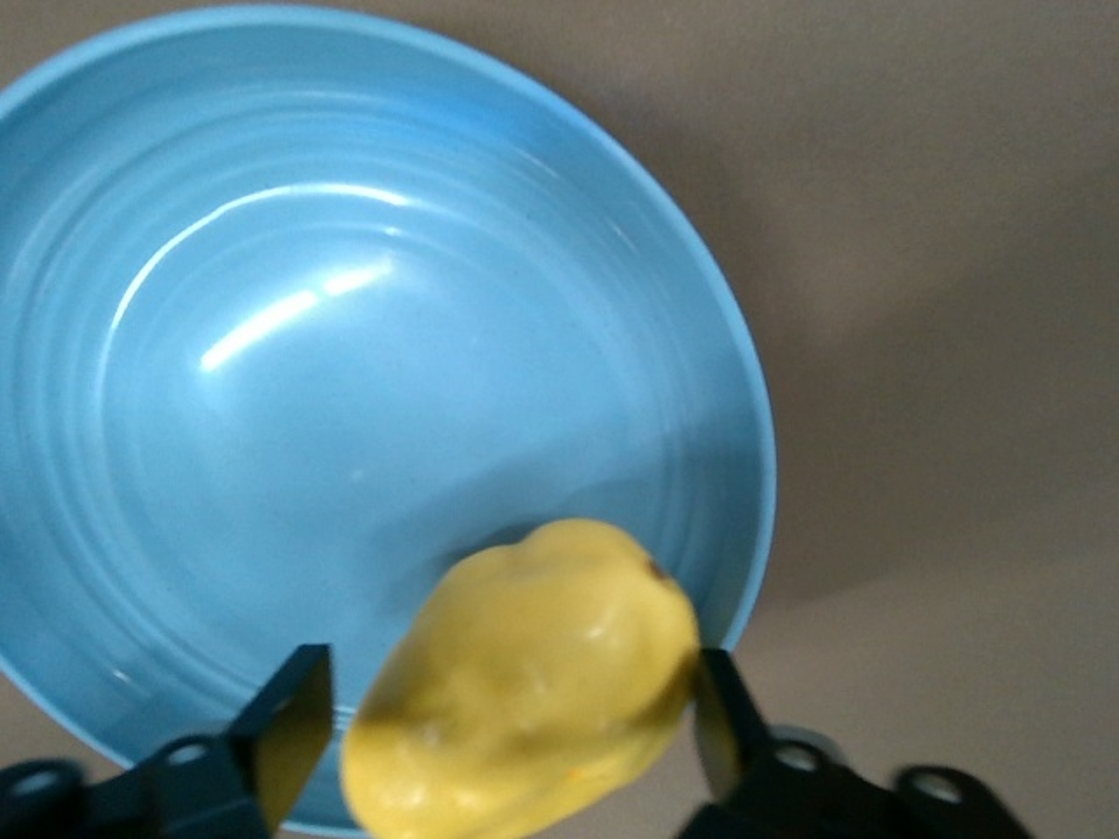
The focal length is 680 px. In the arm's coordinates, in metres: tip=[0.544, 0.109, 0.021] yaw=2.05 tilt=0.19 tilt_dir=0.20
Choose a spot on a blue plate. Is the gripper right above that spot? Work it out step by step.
Blue plate: pixel (355, 315)
Spot straight below the gripper: (519, 668)
Offset right in the picture ≈ -0.039 m
Offset up in the picture ≈ 0.083 m
Picture right, in the arm's axes = (cos(yaw), sin(yaw)) = (cos(2.05), sin(2.05)) = (-0.461, 0.887)
Picture up, in the arm's axes = (-sin(yaw), cos(yaw)) = (-0.887, -0.461)
Move = offset right × picture right + offset up × picture up = -0.039 × (-0.461, 0.887) + 0.083 × (-0.887, -0.461) = (-0.056, -0.073) m
Goal = tip + move = (0.544, 0.109) + (-0.056, -0.073) = (0.488, 0.036) m
Distance to move = √((-0.056)² + (-0.073)²) = 0.092 m
Lined up (within 0.02 m)? 0.092 ≥ 0.02, so no
